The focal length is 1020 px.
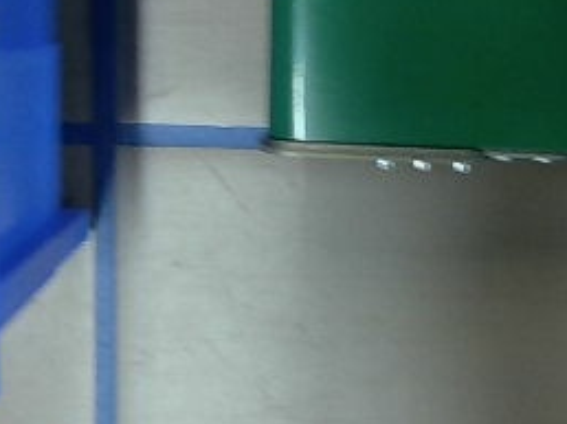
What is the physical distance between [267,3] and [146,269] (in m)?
0.132

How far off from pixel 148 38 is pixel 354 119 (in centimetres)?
11.7

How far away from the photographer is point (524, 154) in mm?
378

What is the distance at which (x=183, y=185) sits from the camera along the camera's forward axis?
458 mm

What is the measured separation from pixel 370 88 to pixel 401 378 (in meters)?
0.159

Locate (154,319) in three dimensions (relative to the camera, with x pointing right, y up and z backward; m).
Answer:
(-0.058, -0.049, -0.472)

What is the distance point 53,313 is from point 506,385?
210mm

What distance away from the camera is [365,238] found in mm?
459

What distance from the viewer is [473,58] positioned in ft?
1.211

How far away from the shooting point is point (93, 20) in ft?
1.453

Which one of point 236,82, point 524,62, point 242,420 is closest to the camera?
point 524,62

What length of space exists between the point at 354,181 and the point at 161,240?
0.299ft

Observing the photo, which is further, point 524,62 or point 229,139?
point 229,139

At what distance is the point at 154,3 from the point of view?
1.443ft

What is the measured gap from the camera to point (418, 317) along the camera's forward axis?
466 millimetres

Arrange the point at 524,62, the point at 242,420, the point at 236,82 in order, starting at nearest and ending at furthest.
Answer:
the point at 524,62 < the point at 236,82 < the point at 242,420

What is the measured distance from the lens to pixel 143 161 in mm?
456

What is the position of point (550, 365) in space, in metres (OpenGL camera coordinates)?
(0.123, -0.071, -0.468)

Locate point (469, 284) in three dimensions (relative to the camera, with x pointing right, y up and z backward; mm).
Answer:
(84, -33, -461)

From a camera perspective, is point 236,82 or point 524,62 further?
point 236,82

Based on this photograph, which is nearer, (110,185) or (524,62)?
(524,62)

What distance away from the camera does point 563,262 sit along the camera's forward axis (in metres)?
0.457

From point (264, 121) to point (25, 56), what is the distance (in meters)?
0.109
